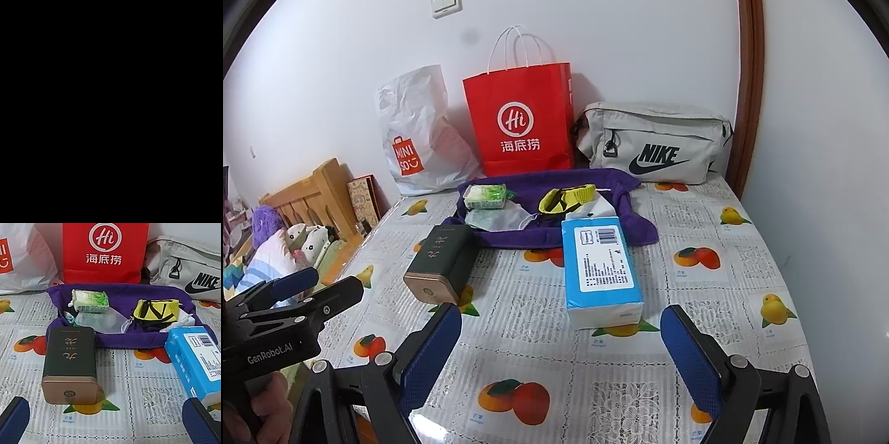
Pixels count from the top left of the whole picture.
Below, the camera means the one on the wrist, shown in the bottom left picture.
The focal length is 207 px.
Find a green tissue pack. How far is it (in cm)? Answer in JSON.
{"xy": [91, 301], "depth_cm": 41.9}
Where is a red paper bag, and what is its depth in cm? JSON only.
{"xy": [106, 241], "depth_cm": 49.8}
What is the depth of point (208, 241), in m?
0.62
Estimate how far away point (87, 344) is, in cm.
33.2
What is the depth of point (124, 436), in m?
0.28
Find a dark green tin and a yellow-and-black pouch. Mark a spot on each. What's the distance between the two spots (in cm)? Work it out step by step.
Dark green tin: at (71, 363), depth: about 29.9 cm
Yellow-and-black pouch: at (155, 311), depth: about 45.5 cm
Difference in the image plane: about 19.2 cm
Depth difference = 45.5 - 29.9 = 15.6 cm
Straight-line distance = sqrt(difference in the image plane^2 + depth difference^2) = sqrt(19.2^2 + 15.6^2) = 24.7 cm
